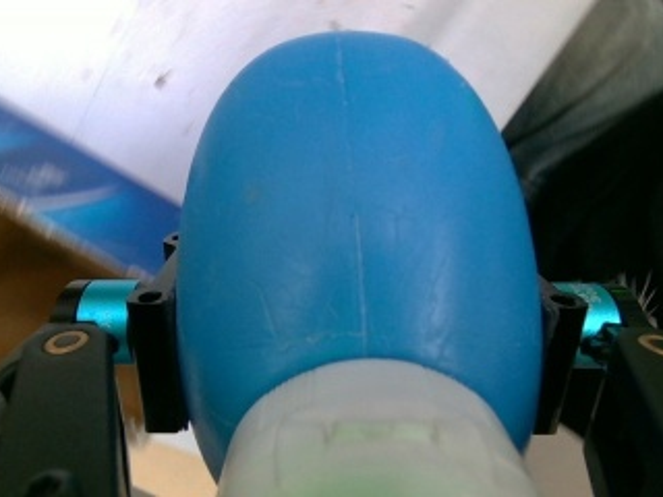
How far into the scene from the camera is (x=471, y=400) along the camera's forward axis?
0.063 meters

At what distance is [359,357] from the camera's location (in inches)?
2.63

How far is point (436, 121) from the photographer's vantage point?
0.262 ft

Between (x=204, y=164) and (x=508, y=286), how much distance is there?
5.7cm

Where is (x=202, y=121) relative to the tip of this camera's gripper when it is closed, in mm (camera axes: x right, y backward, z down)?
(-108, -251, -113)

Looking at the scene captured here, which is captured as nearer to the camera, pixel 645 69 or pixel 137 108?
pixel 137 108

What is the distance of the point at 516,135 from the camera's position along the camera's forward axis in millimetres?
534

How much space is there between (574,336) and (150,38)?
36.5 cm

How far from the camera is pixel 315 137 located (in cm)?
7.6

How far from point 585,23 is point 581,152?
0.128m

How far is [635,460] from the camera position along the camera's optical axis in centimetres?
6.9

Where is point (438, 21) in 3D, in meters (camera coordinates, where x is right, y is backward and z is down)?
(0.084, -0.364, -0.181)

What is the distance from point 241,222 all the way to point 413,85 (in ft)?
0.132

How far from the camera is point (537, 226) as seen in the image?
0.518m

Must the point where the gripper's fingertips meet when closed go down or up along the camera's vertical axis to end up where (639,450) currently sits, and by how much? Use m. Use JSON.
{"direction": "down", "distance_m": 0.020}

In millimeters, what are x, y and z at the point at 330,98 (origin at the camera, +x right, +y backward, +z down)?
(0, -80, -27)

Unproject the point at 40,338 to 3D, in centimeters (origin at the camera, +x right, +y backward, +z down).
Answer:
(-4.8, -7.0, 1.5)

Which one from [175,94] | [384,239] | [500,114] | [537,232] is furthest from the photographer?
[537,232]

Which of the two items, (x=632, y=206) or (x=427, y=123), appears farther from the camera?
(x=632, y=206)

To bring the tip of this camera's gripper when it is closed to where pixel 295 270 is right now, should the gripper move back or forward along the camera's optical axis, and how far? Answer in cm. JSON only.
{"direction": "back", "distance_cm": 4.4}

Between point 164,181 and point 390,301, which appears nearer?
point 390,301

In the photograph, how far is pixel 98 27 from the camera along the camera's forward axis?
33.5 cm

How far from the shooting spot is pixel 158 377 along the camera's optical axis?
0.083m

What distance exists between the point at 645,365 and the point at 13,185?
0.880ft

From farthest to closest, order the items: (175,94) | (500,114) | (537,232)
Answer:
(537,232) > (500,114) > (175,94)

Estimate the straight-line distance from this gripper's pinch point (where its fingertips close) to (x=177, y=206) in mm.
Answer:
295

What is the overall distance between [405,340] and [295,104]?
0.147 feet
